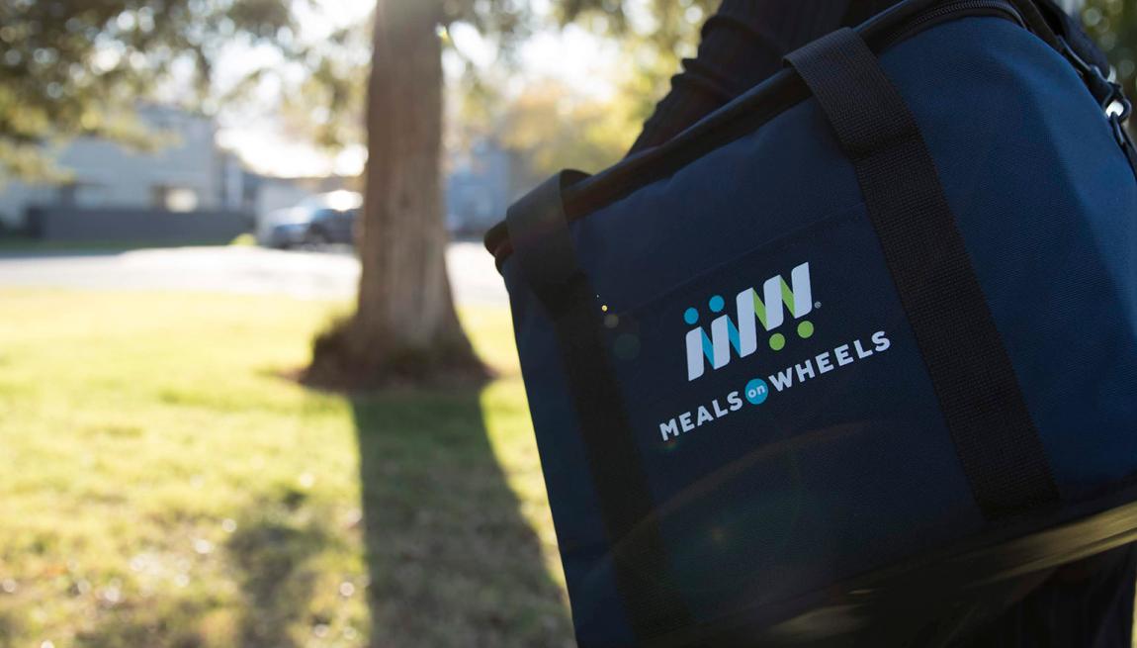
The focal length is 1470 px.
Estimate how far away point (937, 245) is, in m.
0.95
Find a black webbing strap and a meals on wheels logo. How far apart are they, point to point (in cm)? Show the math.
Black webbing strap: pixel (932, 274), depth ~ 95.2 cm
Meals on wheels logo: pixel (747, 344), depth ~ 98.6 cm
Difference across the image ~ 12.5 cm
Depth difference = 98.6 - 95.2 = 3.4 cm
Distance = sqrt(difference across the image**2 + depth difference**2) = sqrt(12.5**2 + 3.4**2) = 13.0 cm
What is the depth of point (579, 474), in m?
1.03
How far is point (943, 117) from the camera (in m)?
0.96
